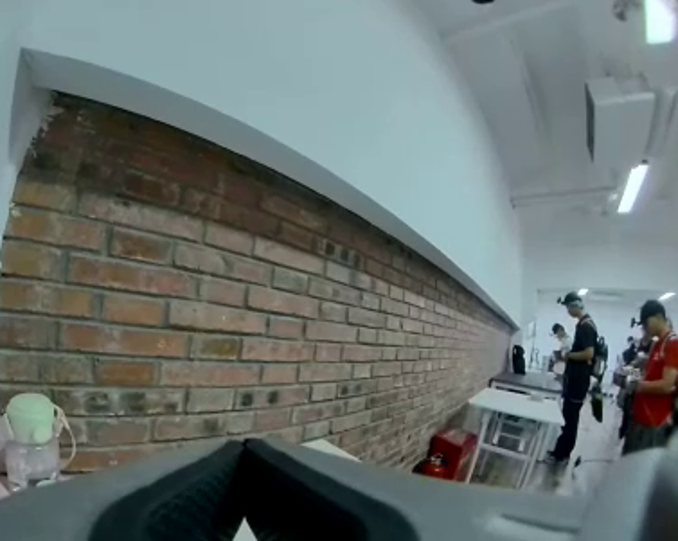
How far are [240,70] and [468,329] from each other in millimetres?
2127

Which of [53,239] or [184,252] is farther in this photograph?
[184,252]

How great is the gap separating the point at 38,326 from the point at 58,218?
0.183 meters

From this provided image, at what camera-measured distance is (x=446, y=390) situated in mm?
1705

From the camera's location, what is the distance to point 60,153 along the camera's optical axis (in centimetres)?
28.5

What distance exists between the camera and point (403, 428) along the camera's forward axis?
1211 millimetres

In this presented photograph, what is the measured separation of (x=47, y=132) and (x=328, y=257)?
0.708m

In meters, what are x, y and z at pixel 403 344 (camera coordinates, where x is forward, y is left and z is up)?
(1.156, -0.280, -0.301)

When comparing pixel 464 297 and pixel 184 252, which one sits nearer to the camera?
pixel 184 252

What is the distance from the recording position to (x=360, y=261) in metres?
0.913

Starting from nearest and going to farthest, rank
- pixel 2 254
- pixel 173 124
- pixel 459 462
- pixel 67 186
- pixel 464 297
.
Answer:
pixel 2 254 < pixel 67 186 < pixel 173 124 < pixel 459 462 < pixel 464 297

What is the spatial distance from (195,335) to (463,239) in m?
1.258

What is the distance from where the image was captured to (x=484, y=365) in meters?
2.720

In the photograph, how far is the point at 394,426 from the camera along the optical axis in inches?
44.44

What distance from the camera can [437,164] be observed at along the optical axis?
3.618ft

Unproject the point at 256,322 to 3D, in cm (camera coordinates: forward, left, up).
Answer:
(58.1, 18.2, -11.6)

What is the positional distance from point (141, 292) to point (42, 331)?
0.603ft

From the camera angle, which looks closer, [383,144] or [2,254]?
[2,254]

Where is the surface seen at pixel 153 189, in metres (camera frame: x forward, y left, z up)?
(0.417, 0.325, 0.163)

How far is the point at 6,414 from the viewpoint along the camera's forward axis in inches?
5.37

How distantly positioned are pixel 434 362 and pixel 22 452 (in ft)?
5.364

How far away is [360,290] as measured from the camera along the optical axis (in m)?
0.907

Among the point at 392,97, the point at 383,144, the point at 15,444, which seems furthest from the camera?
the point at 392,97
